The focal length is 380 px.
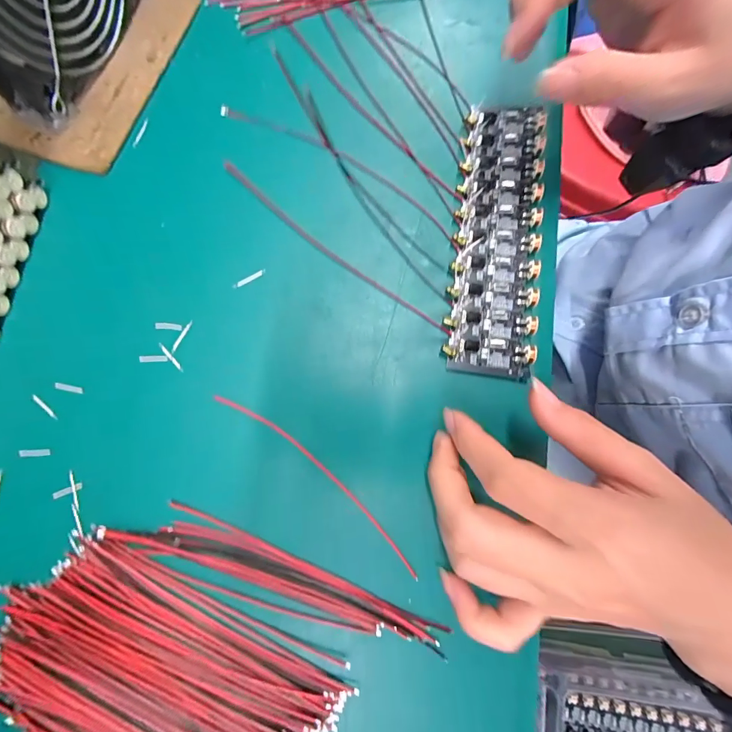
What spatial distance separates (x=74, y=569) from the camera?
6.79 inches

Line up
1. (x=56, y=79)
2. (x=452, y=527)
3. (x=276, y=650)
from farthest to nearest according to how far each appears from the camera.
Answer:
(x=56, y=79) → (x=276, y=650) → (x=452, y=527)

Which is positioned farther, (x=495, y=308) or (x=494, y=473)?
(x=495, y=308)

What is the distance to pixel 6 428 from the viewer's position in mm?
188

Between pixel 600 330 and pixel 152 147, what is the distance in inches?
13.12

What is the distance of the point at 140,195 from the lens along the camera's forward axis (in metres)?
0.22

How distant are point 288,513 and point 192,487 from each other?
4.8 cm

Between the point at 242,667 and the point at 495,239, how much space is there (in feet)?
0.79

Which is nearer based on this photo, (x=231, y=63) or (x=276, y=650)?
(x=276, y=650)

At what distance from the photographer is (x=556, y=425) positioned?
0.16 metres

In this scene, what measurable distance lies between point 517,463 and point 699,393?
11.0 cm

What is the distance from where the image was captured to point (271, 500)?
184mm

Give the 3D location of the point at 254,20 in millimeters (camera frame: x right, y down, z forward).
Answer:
(-72, -224, 247)

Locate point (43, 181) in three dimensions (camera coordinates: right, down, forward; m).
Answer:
(-0.182, -0.104, 0.215)

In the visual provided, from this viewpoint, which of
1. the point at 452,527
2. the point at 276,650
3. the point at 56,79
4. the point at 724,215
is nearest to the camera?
the point at 452,527

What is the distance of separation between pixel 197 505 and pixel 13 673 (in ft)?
0.31

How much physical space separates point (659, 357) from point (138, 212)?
11.78 inches

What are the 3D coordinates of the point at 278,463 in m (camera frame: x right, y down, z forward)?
(-0.044, 0.048, 0.189)

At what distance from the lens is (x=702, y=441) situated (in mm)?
182

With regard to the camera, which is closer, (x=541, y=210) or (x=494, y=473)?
(x=494, y=473)

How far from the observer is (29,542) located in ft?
0.58

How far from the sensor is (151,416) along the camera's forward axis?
19.1cm

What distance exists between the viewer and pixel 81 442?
188mm
